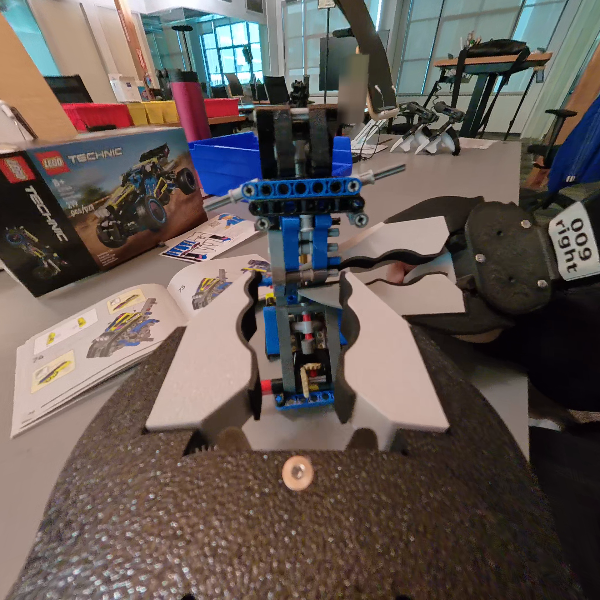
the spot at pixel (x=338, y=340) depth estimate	16.2 cm
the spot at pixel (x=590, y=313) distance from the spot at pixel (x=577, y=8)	743.1 cm
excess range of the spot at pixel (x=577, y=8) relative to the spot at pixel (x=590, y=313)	386.6 cm
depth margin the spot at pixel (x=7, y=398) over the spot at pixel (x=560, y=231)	4.2 cm
